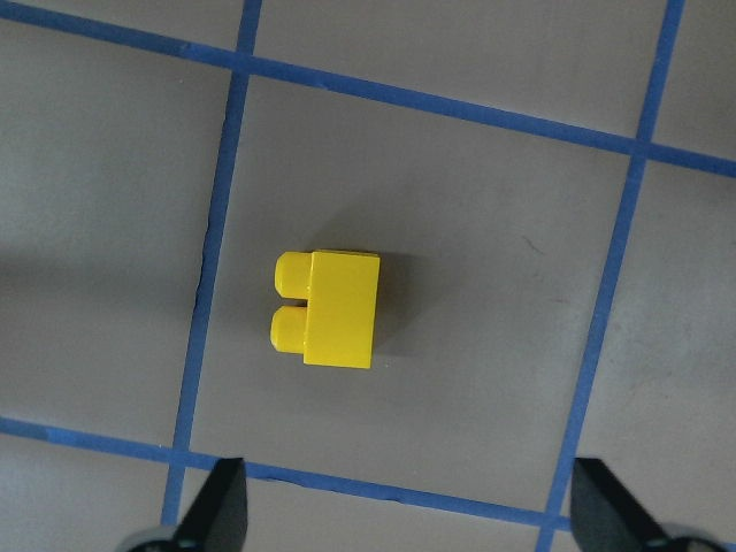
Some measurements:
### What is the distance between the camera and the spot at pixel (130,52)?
approximately 10.9 inches

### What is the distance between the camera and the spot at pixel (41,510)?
approximately 12.1 inches

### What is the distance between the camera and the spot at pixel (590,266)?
approximately 11.5 inches

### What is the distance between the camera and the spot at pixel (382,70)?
approximately 10.9 inches

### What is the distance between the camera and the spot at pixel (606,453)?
approximately 12.2 inches

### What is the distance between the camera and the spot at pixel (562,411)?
approximately 12.0 inches

